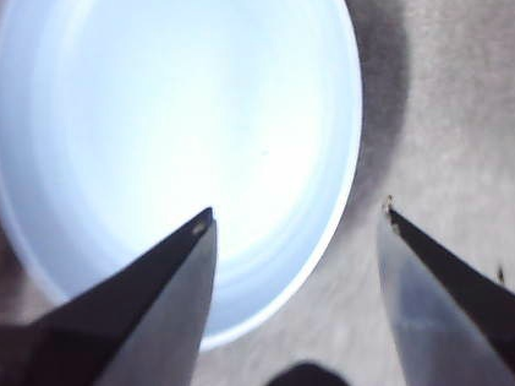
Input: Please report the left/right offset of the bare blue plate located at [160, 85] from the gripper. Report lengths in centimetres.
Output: 6.7 cm to the left
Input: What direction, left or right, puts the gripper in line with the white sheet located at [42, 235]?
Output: The camera can't see the white sheet from here.
